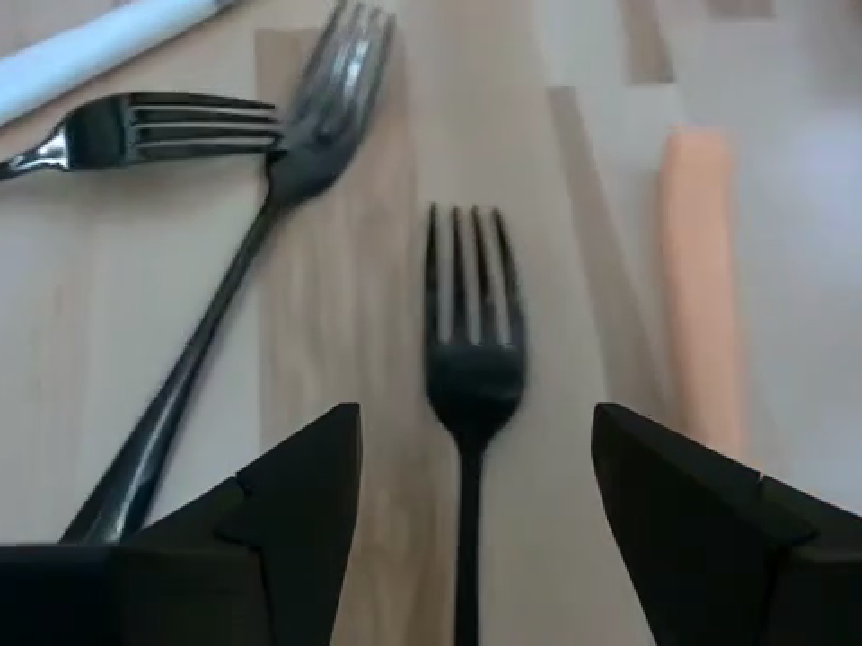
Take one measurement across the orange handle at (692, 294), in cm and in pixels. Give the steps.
Real size ≈ 1.8 cm
Endpoints: (665, 296), (735, 292)
Size in the image = √((735 − 665)² + (296 − 292)²) = 70 px
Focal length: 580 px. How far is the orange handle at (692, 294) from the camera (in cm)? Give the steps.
Depth = focal length × real size / size in the image = 580 × 1.8 / 70 = 14.9 cm
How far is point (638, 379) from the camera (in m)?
0.152
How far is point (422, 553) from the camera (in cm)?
13.5
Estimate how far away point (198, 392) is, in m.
0.143
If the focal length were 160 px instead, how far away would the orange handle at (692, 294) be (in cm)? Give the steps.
Depth = focal length × real size / size in the image = 160 × 1.8 / 70 = 4.1 cm
